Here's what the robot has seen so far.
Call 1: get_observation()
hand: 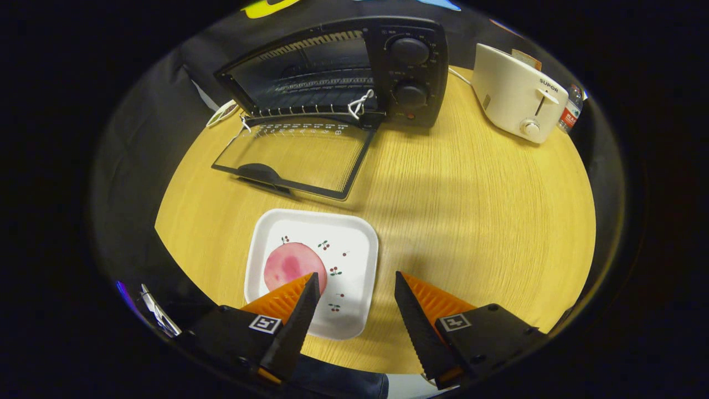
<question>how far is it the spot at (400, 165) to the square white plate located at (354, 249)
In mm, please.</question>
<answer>127 mm</answer>
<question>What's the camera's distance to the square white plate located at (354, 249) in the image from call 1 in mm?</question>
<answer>192 mm</answer>
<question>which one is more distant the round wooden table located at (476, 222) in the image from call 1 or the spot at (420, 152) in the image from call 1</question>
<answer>The spot at (420, 152) in the image from call 1</answer>
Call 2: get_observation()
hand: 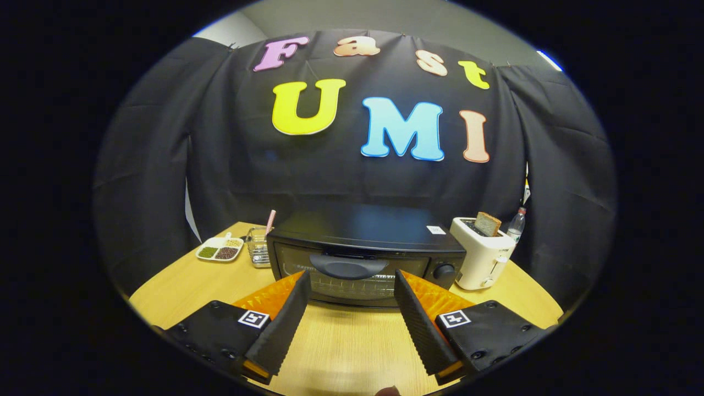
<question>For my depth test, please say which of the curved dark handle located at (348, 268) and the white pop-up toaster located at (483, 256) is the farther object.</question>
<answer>The white pop-up toaster</answer>
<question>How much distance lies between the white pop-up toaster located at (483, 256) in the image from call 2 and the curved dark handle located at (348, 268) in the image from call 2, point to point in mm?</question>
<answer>313 mm</answer>
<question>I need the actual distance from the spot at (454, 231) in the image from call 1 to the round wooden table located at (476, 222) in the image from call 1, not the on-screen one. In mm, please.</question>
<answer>31 mm</answer>
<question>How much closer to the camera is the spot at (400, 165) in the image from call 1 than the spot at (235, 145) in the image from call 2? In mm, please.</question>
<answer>495 mm</answer>
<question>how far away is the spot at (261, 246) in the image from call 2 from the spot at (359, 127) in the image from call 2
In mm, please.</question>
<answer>636 mm</answer>
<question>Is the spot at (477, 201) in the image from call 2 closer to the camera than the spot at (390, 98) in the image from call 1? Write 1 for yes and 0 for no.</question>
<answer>0</answer>
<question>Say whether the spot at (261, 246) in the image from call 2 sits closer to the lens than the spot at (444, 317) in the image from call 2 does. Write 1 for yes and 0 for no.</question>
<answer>0</answer>
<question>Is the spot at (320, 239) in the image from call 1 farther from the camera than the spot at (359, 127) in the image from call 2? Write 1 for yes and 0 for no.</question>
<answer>0</answer>
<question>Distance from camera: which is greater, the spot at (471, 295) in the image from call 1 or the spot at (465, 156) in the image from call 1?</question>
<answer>The spot at (465, 156) in the image from call 1</answer>
